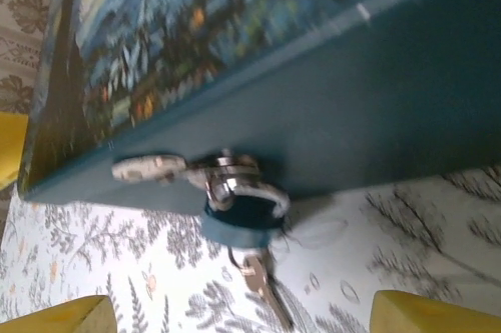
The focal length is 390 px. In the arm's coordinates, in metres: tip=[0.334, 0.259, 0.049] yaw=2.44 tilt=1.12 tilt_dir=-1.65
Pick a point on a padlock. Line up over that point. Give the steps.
Padlock: pixel (239, 221)
Where the gripper would land: (339, 311)
Offset right in the picture ≈ -0.008 m
Offset up in the picture ≈ 0.025 m
Picture right, in the arm's axes = (cos(yaw), sin(yaw)) = (cos(2.44), sin(2.44)) = (-0.764, 0.645)
Picture up, in the arm's axes = (-sin(yaw), cos(yaw)) = (-0.645, -0.764)
Move = offset right × picture right + offset up × picture up = -0.008 × (-0.764, 0.645) + 0.025 × (-0.645, -0.764) = (-0.010, -0.024) m
Target = tip + move = (0.334, 0.259) + (-0.010, -0.024) = (0.324, 0.235) m
Distance to move = √((-0.010)² + (-0.024)²) = 0.026 m
Lined up to begin with (within 0.02 m)? 0.026 ≥ 0.02, so no
